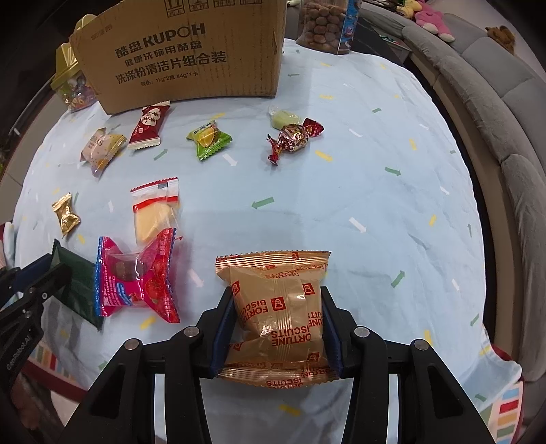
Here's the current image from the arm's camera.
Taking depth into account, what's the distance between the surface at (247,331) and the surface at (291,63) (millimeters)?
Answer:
311 mm
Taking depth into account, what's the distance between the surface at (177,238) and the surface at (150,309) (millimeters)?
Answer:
54 mm
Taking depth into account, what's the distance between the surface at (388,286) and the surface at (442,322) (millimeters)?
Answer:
65 mm
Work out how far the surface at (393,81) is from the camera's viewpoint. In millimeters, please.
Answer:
221 mm
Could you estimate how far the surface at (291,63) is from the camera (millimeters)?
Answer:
219 mm
